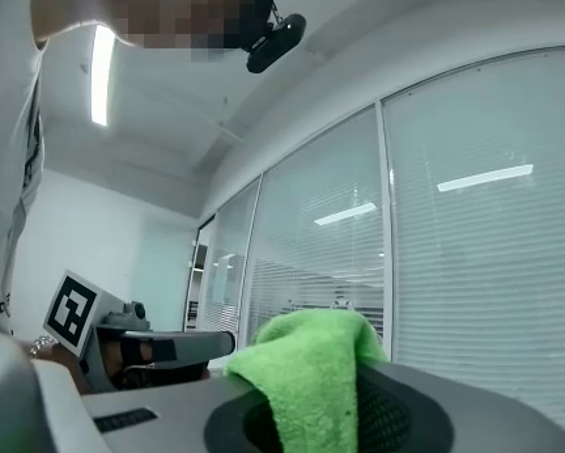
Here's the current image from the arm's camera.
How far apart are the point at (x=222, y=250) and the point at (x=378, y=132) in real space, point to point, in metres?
Roughly 1.67 m.
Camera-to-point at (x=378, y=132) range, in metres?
Roughly 0.86 m.
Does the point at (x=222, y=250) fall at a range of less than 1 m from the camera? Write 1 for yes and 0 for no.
0
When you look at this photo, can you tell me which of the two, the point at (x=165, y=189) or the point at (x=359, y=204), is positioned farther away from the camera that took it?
The point at (x=165, y=189).
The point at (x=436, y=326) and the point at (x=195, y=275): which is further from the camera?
The point at (x=195, y=275).
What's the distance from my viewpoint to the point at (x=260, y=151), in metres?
Roughly 1.99 m.
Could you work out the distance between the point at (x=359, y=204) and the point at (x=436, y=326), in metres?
Roughly 0.58 m.
